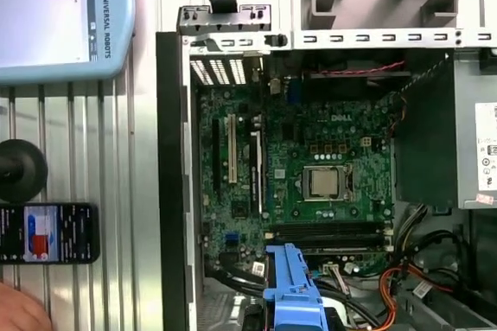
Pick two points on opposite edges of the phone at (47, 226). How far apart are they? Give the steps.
Physical size ≈ 7.8 cm
Endpoints: (47, 203), (47, 263)
Size in pixels = 263 - 203 = 60 px
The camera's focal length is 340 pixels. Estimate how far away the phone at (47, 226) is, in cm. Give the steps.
Distance from the camera = focal length * physical size / size in pixels = 340 * 7.8 / 60 = 44.2 cm
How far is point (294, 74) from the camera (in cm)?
39.2
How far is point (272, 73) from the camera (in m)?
0.389
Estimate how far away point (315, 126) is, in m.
0.439
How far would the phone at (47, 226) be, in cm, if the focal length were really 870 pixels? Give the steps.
Distance from the camera = focal length * physical size / size in pixels = 870 * 7.8 / 60 = 113.1 cm
